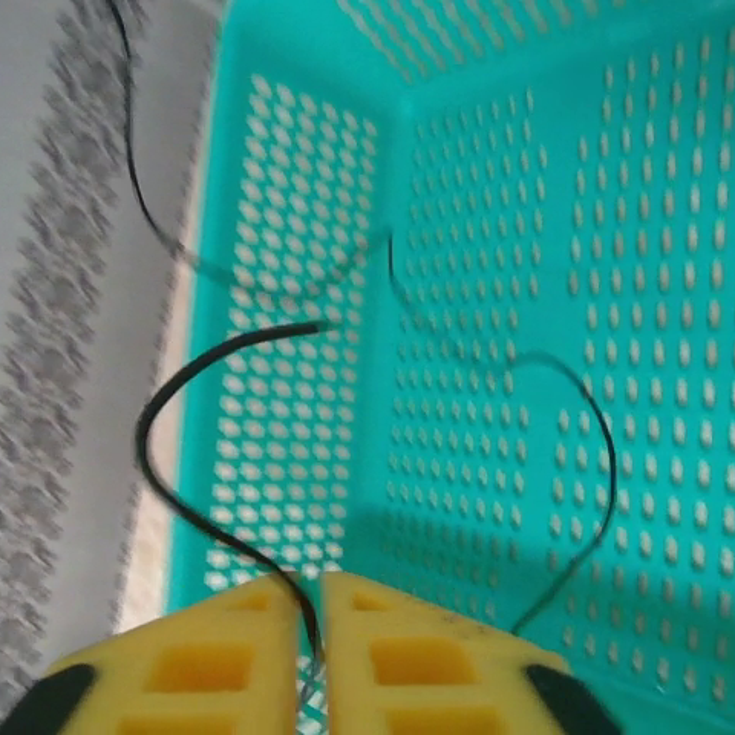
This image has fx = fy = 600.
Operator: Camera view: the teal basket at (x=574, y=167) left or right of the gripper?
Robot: right
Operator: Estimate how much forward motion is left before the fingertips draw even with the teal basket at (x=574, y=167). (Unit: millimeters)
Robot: 211 mm
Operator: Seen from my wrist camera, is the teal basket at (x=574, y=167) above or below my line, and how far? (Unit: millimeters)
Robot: 39 mm up
